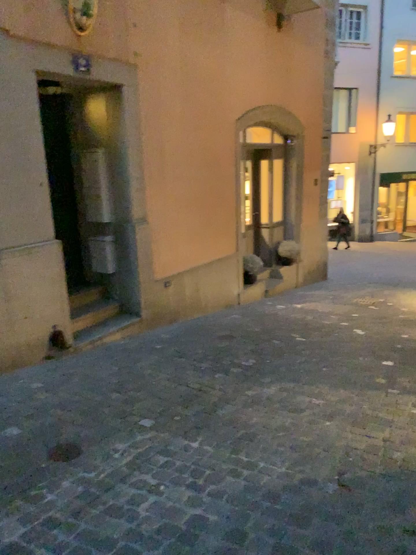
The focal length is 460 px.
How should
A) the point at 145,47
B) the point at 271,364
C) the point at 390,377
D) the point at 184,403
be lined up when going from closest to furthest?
the point at 184,403 < the point at 390,377 < the point at 271,364 < the point at 145,47

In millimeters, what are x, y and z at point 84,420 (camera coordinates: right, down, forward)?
(-792, 963, 2959)

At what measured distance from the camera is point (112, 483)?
2.31 m

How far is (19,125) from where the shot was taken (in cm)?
361

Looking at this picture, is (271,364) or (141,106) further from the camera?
(141,106)

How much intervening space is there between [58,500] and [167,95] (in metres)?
4.09

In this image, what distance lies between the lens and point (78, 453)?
8.48 feet

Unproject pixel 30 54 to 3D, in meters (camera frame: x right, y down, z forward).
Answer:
(-1.40, -1.72, 3.62)

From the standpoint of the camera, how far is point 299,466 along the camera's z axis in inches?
97.6

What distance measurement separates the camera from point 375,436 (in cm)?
283

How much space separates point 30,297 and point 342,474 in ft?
9.03

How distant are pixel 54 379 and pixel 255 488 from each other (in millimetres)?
1966

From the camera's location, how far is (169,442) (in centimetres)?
273

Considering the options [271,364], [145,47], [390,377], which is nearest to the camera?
[390,377]

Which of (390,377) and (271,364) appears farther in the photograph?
(271,364)

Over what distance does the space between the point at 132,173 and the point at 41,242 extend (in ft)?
4.71

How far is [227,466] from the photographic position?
248cm

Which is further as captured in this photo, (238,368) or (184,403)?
(238,368)

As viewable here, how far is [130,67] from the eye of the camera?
15.0 ft

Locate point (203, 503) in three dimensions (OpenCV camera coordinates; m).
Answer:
(-0.02, 1.09, 2.15)

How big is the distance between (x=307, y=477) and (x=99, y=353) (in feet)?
7.96

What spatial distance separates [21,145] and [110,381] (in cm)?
200

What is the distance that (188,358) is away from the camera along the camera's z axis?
14.0 ft
